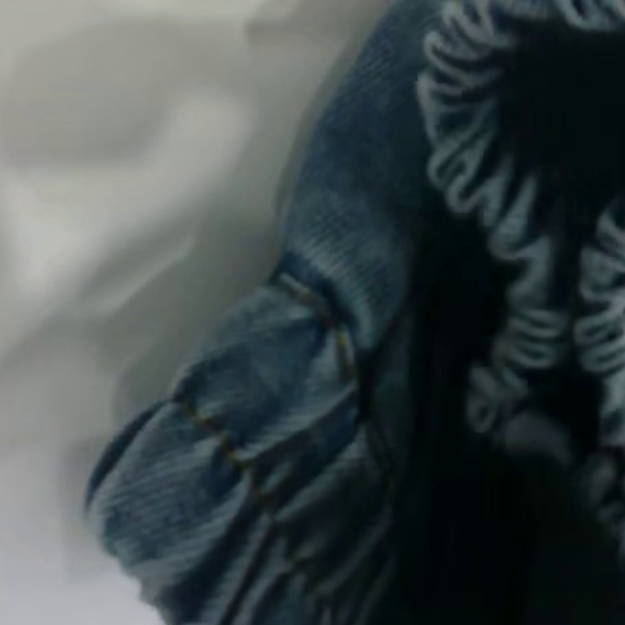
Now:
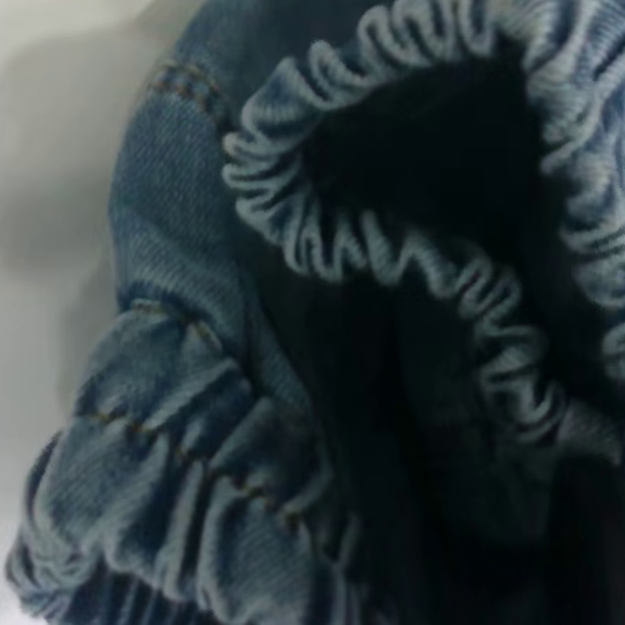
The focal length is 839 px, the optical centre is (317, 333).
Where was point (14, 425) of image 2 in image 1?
hidden
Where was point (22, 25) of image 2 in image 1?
out of view
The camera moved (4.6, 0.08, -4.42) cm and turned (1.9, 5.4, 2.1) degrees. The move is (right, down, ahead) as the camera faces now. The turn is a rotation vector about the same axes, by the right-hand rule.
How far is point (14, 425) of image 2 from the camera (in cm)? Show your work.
In image 1: hidden, so can't triangulate
Depth by eye: about 18.0 cm
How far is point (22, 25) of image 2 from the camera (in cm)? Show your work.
In image 1: out of view, so can't triangulate
Depth by eye: about 17.9 cm
